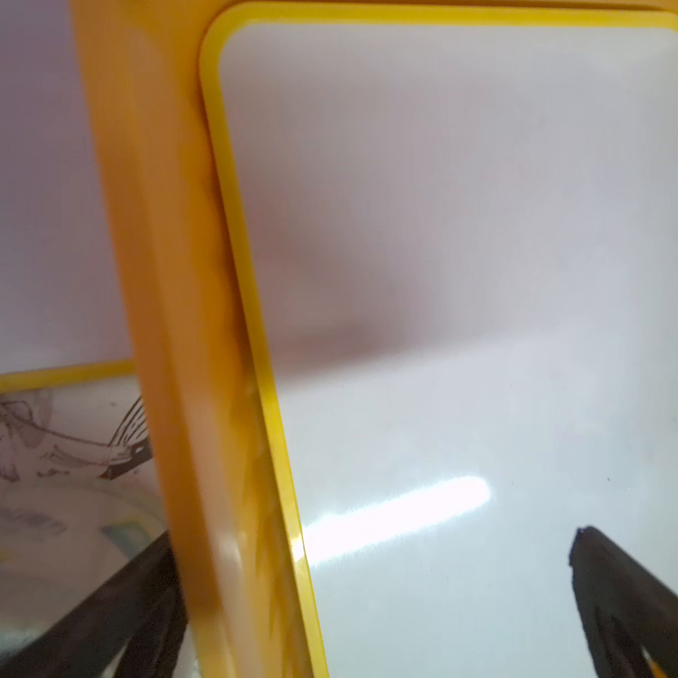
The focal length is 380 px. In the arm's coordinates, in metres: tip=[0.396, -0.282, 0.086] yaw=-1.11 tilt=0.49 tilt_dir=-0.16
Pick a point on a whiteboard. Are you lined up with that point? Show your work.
Whiteboard: at (459, 173)
Spot straight below the gripper: (344, 459)
Offset right in the image ~ 0.042 m
Offset up in the image ~ 0.102 m
Image right, in the arm's axes = (cos(yaw), sin(yaw)) = (cos(-1.11), sin(-1.11)) = (0.445, -0.896)
Image up, in the arm's axes = (-sin(yaw), cos(yaw)) = (0.896, 0.445)
Move = offset right * image right + offset up * image up = 0.042 * (0.445, -0.896) + 0.102 * (0.896, 0.445) = (0.110, 0.008) m
Goal = tip + move = (0.396, -0.282) + (0.110, 0.008) = (0.506, -0.274) m
Length of the move = sqrt(0.110**2 + 0.008**2) = 0.110 m
Lined up (within 0.02 m)? 0.110 >= 0.02, so no
